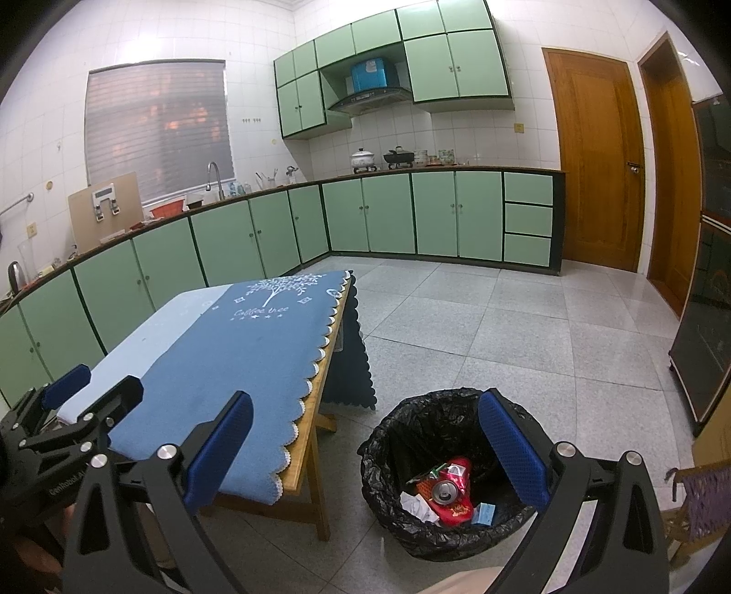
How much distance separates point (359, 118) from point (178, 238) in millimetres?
2207

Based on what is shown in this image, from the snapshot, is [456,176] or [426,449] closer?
[426,449]

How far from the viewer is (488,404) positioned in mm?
100

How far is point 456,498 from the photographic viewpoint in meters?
0.448

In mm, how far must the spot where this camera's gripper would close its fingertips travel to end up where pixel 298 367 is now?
267

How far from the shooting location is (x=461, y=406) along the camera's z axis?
21.49 inches

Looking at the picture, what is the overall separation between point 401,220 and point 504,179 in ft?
3.033

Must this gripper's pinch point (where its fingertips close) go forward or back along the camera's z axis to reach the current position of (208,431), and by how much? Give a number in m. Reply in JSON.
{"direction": "back", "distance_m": 0.054}

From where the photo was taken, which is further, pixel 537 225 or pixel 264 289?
pixel 537 225

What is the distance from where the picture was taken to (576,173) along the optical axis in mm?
1683

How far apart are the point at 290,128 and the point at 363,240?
1536mm

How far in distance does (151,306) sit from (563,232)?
9.256ft

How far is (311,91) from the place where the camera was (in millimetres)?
2138

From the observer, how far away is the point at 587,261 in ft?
6.392

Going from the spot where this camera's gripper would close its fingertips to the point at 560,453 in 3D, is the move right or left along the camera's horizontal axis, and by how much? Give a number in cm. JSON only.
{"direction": "right", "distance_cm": 5.6}

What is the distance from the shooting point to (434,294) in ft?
5.679

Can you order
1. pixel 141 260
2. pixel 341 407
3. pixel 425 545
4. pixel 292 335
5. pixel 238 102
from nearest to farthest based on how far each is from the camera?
pixel 425 545, pixel 292 335, pixel 341 407, pixel 141 260, pixel 238 102

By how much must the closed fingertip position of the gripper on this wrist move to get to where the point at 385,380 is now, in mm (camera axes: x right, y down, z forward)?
(76, 232, 951)

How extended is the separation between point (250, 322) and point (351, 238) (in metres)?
2.228

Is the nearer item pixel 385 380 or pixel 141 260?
pixel 385 380

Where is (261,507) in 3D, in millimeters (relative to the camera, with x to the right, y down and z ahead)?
(-255, 477, 528)

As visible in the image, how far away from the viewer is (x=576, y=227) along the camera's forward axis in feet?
6.220

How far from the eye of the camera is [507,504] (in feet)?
1.350

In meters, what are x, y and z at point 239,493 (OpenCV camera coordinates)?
(-0.120, 0.173, 0.206)

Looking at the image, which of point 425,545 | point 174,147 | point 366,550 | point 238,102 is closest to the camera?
point 425,545

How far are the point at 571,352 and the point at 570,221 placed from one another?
1.600 metres

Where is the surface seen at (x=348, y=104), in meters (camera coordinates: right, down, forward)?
(-0.160, -1.914, 2.070)
